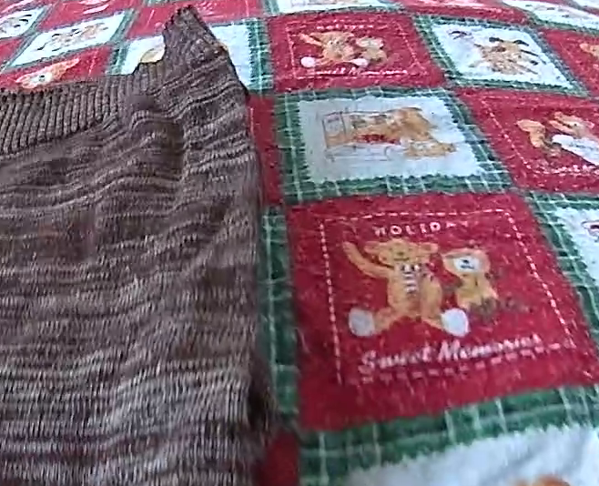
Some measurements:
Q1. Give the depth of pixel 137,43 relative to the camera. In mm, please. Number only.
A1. 334

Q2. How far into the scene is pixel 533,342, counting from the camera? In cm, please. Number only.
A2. 14.7

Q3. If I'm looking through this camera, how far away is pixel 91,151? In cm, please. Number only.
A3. 21.3

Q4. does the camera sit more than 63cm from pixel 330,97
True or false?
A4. False

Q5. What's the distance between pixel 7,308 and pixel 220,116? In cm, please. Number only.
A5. 10.1

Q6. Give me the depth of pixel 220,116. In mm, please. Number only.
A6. 203

